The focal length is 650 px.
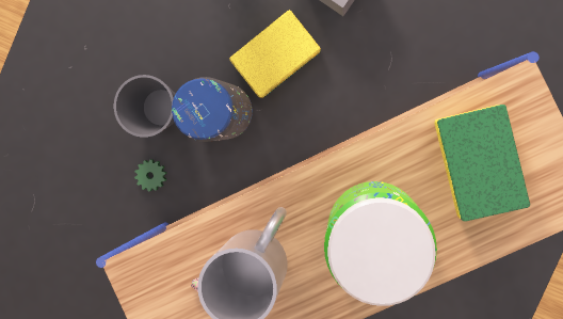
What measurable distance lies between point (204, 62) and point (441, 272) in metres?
0.420

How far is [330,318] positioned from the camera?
2.039 feet

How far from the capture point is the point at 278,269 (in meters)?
0.559

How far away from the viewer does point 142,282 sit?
0.639 m

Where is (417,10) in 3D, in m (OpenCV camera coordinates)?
(0.174, -0.191, 0.818)

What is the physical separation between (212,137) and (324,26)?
232mm

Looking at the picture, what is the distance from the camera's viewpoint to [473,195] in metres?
0.575

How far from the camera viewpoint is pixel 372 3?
0.823 meters

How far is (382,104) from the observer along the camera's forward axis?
82.9 cm

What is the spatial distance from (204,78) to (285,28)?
0.146 m

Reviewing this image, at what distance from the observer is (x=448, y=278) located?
60.8cm

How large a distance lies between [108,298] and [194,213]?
0.561 ft

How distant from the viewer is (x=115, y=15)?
33.80 inches

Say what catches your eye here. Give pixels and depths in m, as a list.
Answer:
- sponge [482, 162]: 0.573 m
- mug [243, 276]: 0.624 m

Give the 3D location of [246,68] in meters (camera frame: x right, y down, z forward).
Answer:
(-0.044, -0.116, 0.818)
